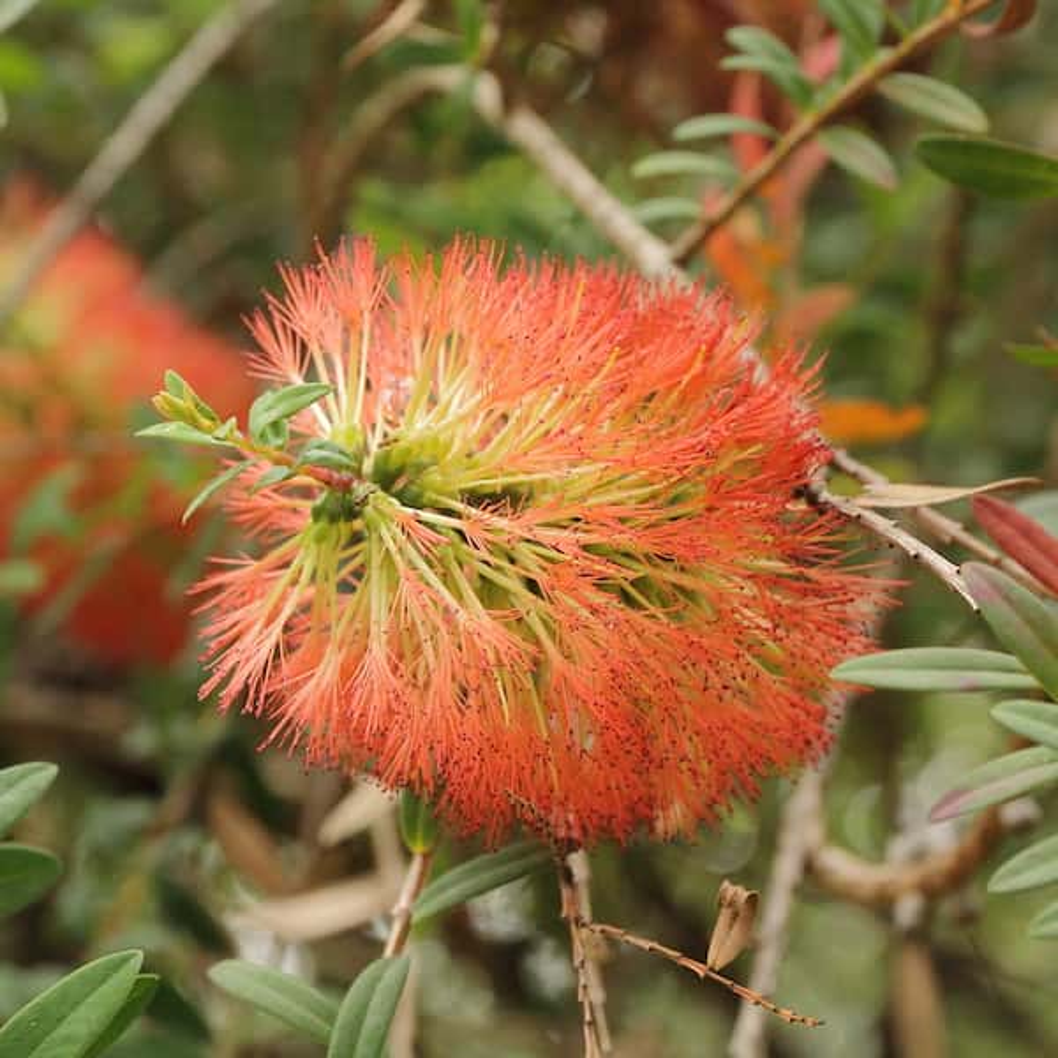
Along the viewing direction, how far away is the bottlebrush flower at (526,543)? Answer in a sentence.
Measured from the camera, the bottlebrush flower at (526,543) is 29.3 centimeters away.
Compute the depth of the small green leaflet at (480,877) in camera coordinates. Answer in a sentence.
The distance between the lens and the small green leaflet at (480,877) is 30.8 centimeters.
distance the plant stem at (408,903) and the small green leaflet at (480,877)
Answer in a sentence.
The real-world distance between the plant stem at (408,903) and the small green leaflet at (480,877) is approximately 1.0 centimeters.
What depth does the camera see the surface at (515,787) at? Answer in a sentence.
The scene depth at the surface at (515,787) is 28.8 centimeters.
Tell me how far into the scene the thin twig at (699,970) sits, measured from the camera. Answer in a sentence.
By my estimate, the thin twig at (699,970) is 27.6 centimeters from the camera.
Please tell me the depth of the dead leaf at (930,492) as seen from the camera. Answer in a sentence.
Seen from the camera, the dead leaf at (930,492) lies at a depth of 29.5 centimeters.
